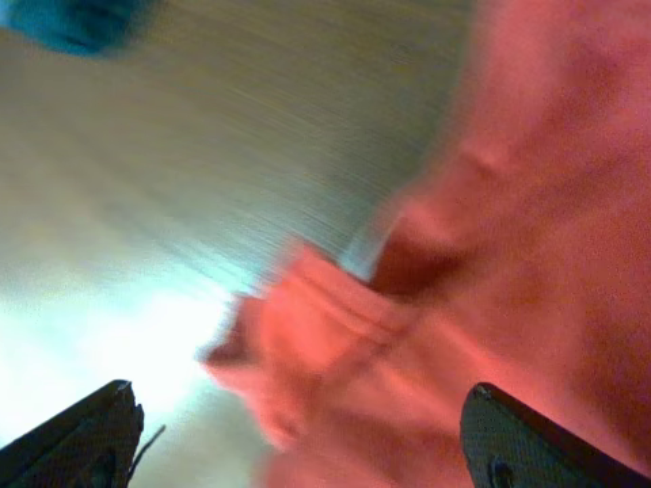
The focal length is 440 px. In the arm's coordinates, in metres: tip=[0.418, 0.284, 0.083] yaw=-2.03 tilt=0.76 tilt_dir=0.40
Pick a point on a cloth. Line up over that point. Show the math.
Cloth: pixel (549, 290)
Where the gripper would land: (438, 343)
Gap right in the image ≈ 0.038 m
Gap up in the image ≈ 0.021 m
Image right, in the arm's axes = (cos(yaw), sin(yaw)) = (cos(-2.03), sin(-2.03)) = (-0.443, -0.896)
Image up, in the arm's axes = (-sin(yaw), cos(yaw)) = (0.896, -0.443)
Move = gap right × image right + gap up × image up = 0.038 × (-0.443, -0.896) + 0.021 × (0.896, -0.443) = (0.002, -0.043) m
Goal = tip + move = (0.418, 0.284) + (0.002, -0.043) = (0.420, 0.241) m
Distance to move = √(0.002² + (-0.043)²) = 0.043 m
Lined up before moving (within 0.02 m)? 0.043 ≥ 0.02, so no
